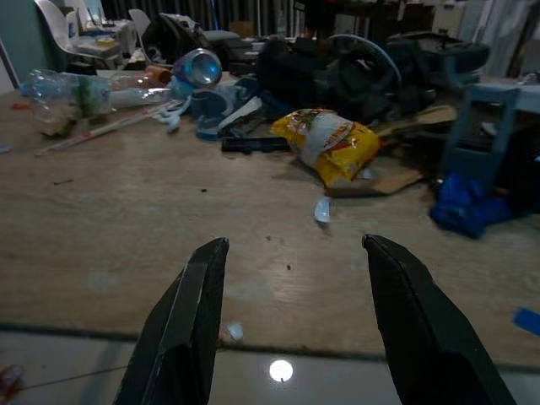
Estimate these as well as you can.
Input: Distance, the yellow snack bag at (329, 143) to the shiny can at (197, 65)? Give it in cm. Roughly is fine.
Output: Approximately 33 centimeters.
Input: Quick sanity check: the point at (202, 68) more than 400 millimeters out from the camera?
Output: Yes.
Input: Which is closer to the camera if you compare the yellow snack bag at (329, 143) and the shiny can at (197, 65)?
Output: The yellow snack bag.
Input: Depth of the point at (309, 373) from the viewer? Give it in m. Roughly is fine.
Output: Approximately 0.17 meters.
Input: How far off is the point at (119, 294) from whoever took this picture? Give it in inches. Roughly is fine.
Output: Approximately 8 inches.
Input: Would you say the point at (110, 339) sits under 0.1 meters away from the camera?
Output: No.
